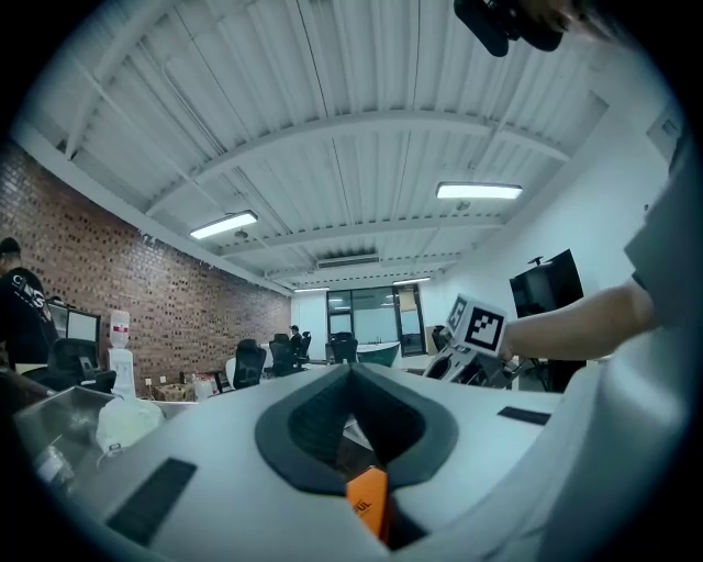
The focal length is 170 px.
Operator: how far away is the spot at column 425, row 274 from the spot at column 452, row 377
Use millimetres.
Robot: 5566 millimetres.
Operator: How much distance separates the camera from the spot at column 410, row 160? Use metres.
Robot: 1.975 metres.
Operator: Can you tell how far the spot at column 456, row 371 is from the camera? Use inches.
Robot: 9.0 inches.
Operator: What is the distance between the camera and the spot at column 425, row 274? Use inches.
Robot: 208.9 inches.
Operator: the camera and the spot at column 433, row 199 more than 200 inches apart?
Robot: Nope.
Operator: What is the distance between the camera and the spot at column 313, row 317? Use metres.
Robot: 5.811 metres.
